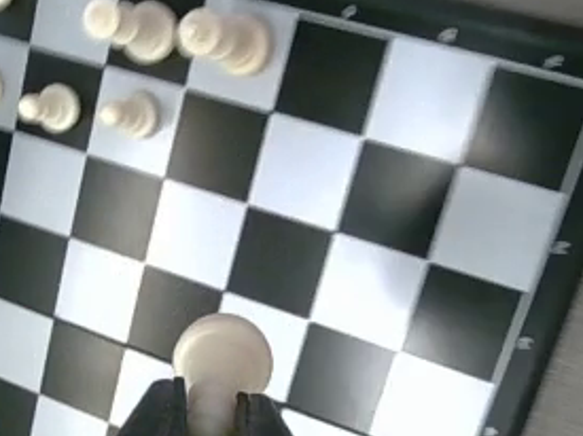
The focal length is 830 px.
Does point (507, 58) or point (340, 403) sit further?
point (340, 403)

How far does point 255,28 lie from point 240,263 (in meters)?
0.077

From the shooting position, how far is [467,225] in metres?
0.265

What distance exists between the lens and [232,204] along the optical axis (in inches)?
11.20

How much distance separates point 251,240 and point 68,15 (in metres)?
0.102

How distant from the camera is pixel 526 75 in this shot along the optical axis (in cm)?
25.7

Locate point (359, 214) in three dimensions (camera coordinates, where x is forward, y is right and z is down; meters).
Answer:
(0.274, 0.021, -0.001)

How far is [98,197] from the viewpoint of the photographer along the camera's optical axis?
0.977ft

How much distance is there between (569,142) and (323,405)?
11.5 cm

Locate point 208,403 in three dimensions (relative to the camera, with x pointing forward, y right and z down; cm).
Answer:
(14.8, -1.5, 3.4)

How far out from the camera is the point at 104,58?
0.959ft

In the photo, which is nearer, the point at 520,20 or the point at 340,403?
the point at 520,20

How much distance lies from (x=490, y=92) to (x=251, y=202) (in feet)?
0.273

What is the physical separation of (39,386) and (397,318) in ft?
0.466

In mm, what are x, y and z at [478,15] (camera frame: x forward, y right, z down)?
(259, 55, -60)

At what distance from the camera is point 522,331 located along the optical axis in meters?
0.264

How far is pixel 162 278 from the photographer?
0.294 m

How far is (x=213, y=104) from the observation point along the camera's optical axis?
283 mm

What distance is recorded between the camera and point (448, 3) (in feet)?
0.859

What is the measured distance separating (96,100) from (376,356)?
0.433ft
